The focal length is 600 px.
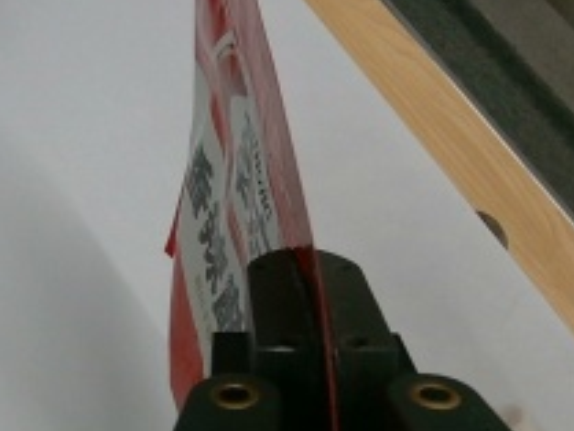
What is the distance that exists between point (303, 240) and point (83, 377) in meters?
0.289

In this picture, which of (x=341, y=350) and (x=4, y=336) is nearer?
(x=341, y=350)

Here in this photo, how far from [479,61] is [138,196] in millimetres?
1235

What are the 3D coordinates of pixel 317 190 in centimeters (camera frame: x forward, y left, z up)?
(44.4, -2.1, 1.8)

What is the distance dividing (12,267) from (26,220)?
1.30 inches

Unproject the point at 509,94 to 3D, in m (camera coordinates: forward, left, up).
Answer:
(1.433, -0.509, 0.276)

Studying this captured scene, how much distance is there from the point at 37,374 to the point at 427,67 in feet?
1.363

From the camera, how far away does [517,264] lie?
0.462 m

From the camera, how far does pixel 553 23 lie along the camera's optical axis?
1.577 metres

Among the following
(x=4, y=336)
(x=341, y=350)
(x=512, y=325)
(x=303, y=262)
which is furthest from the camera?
(x=512, y=325)

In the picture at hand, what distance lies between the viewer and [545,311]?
1.478 ft

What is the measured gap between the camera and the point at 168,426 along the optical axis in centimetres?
34.4

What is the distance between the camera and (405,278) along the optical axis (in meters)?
0.431

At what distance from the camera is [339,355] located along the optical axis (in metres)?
0.078

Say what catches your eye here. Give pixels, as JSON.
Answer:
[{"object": "packet", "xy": [243, 163]}]

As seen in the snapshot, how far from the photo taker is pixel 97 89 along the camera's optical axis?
43.4 cm

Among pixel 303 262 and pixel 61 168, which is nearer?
pixel 303 262

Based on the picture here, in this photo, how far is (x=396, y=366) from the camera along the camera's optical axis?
3.14 inches
